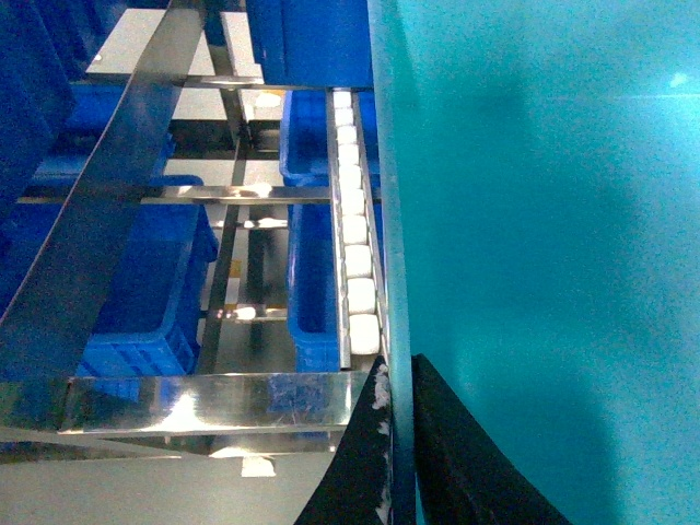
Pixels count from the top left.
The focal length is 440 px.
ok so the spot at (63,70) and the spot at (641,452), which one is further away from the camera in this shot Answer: The spot at (63,70)
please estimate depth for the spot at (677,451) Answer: 16.1 cm
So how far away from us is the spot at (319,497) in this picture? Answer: 6.2 cm
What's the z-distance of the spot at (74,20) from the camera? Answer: 53.6 cm
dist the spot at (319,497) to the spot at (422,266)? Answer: 13.4 cm
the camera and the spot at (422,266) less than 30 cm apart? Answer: Yes
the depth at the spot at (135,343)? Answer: 56.9 cm
